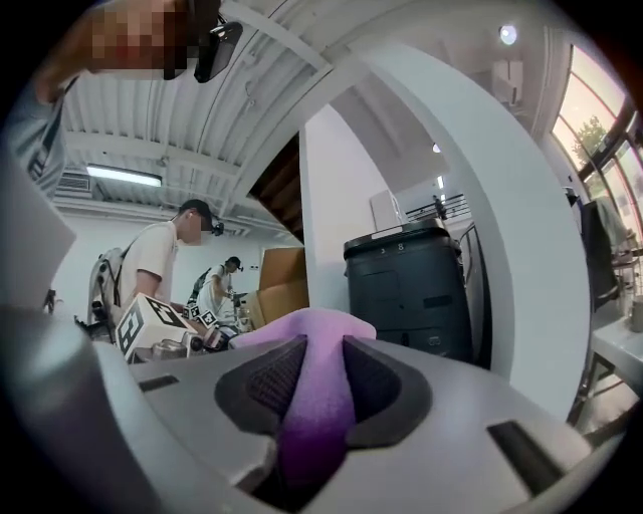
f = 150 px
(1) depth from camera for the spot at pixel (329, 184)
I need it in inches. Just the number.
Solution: 45.3
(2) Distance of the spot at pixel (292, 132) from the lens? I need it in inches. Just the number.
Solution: 47.6
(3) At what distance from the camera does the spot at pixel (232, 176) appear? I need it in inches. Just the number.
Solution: 66.5
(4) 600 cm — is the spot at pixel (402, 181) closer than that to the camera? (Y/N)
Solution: Y.
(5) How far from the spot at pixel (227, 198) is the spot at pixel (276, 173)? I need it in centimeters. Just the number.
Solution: 96.0
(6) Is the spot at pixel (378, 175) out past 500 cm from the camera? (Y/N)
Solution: N.
